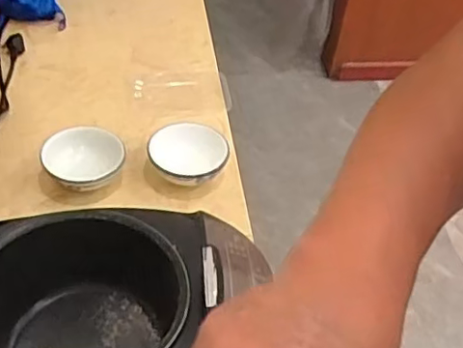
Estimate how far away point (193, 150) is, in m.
0.878
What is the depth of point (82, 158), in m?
0.850
